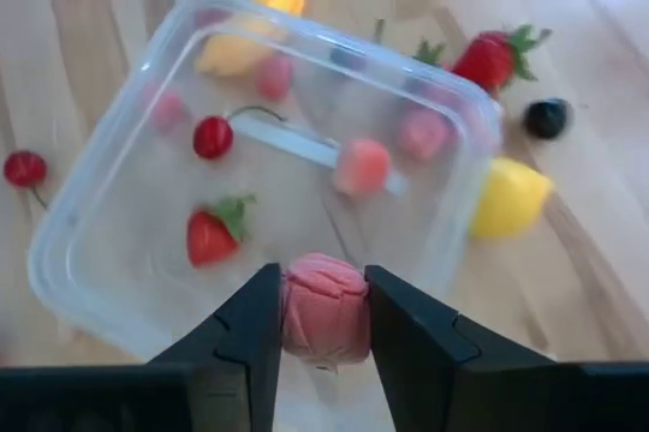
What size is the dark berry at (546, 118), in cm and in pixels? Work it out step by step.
Physical size ≈ 2.3 cm
Opposite edges: (546, 100), (546, 138)
Size in pixels = 138 - 100 = 38 px
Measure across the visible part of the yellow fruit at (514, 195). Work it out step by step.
Physical size ≈ 3.9 cm
Opposite edges: (500, 236), (525, 166)
Size in pixels = √((525 - 500)² + (236 - 166)²) = 74 px
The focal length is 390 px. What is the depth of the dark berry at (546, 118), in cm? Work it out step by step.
Depth = focal length · physical size / size in pixels = 390 · 2.3 / 38 = 23.6 cm
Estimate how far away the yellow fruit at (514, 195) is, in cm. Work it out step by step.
Depth = focal length · physical size / size in pixels = 390 · 3.9 / 74 = 20.6 cm
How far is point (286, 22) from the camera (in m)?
0.19
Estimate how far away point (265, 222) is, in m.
0.24
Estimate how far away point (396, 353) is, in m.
0.08
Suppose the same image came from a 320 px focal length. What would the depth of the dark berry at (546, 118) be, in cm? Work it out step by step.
Depth = focal length · physical size / size in pixels = 320 · 2.3 / 38 = 19.4 cm
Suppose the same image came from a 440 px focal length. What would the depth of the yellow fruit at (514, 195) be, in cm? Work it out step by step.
Depth = focal length · physical size / size in pixels = 440 · 3.9 / 74 = 23.2 cm
